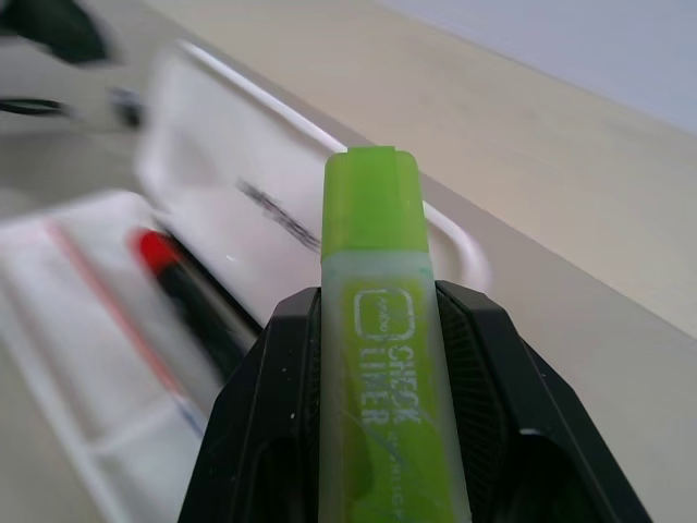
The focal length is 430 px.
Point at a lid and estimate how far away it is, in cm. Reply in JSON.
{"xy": [374, 204], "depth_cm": 10.1}
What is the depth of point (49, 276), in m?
0.227
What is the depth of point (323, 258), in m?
0.095
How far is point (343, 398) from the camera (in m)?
0.075
